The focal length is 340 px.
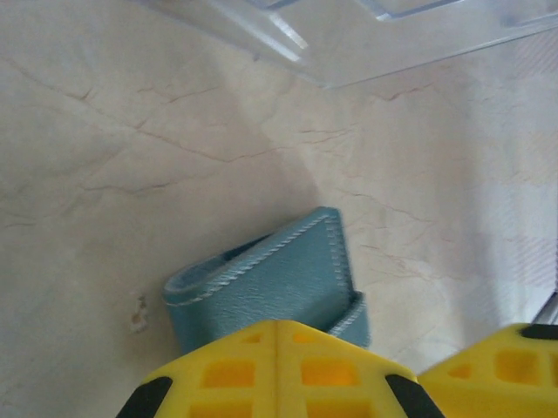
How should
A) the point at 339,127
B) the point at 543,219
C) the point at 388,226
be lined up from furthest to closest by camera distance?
1. the point at 543,219
2. the point at 388,226
3. the point at 339,127

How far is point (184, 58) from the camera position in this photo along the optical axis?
3.99 inches

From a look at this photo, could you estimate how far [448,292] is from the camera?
0.783 feet

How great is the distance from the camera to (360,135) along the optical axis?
161 millimetres

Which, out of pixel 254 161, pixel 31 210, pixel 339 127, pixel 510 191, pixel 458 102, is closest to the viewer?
pixel 31 210

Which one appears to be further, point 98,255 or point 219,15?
point 219,15

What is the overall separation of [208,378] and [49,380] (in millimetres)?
44

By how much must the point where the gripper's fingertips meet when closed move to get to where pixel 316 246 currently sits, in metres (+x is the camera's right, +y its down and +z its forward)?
(0.014, -0.022, 0.027)

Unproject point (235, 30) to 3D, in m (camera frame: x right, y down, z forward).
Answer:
(-0.013, -0.059, 0.113)

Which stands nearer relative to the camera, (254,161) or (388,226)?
(254,161)

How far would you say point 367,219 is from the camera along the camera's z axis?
16.8 centimetres

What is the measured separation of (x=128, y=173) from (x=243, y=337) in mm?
53

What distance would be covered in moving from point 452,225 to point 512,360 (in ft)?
0.496

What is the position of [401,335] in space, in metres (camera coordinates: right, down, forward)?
(0.074, 0.073, 0.197)

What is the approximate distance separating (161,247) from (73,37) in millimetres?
58

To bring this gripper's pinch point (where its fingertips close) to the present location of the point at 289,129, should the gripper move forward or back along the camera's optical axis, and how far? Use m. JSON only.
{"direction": "forward", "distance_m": 0.038}

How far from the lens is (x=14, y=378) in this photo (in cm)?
7.7

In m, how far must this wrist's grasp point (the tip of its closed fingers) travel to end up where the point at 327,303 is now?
0.037

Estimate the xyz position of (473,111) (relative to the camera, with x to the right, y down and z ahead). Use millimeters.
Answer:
(150, -74, 255)

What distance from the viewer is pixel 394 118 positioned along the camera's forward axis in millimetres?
181

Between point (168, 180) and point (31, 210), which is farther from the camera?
point (168, 180)

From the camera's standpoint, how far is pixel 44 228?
8.0 cm

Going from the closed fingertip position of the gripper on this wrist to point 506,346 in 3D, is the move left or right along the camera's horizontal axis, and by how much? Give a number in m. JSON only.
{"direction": "right", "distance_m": 0.069}

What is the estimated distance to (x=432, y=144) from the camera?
8.34 inches

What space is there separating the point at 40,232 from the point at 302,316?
0.260 ft

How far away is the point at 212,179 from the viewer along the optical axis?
0.109 metres

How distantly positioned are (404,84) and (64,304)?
0.186m
